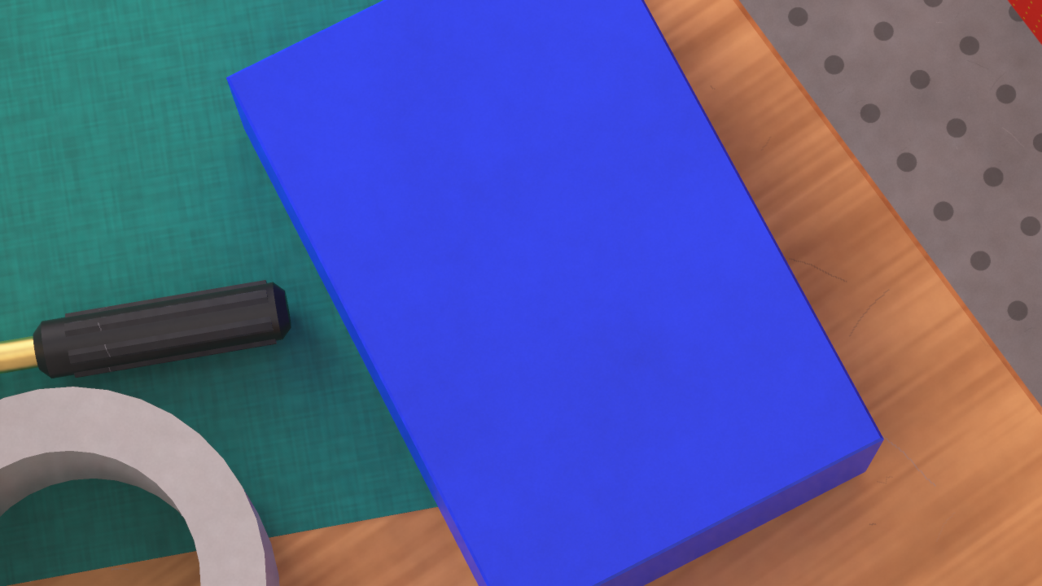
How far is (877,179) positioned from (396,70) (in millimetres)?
896

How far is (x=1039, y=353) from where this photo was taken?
1.760m

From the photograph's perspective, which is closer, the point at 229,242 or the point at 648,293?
the point at 648,293

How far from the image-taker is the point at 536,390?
0.896 metres

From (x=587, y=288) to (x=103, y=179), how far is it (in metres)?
0.162

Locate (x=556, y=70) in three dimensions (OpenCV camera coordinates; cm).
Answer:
(1.0, -6.3, 91.6)

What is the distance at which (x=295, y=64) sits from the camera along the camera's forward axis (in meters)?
0.917

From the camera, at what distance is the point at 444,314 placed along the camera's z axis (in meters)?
0.901

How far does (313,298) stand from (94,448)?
0.092 meters

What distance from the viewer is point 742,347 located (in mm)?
898

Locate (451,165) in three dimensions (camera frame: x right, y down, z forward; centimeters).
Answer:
(-2.0, -3.6, 91.0)

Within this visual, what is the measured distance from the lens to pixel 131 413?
0.904 metres

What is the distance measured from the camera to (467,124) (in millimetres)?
913

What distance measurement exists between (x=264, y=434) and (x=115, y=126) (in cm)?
10.6

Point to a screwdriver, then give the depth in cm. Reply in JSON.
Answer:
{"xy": [153, 331], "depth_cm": 94.0}

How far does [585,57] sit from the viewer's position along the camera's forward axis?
36.10 inches
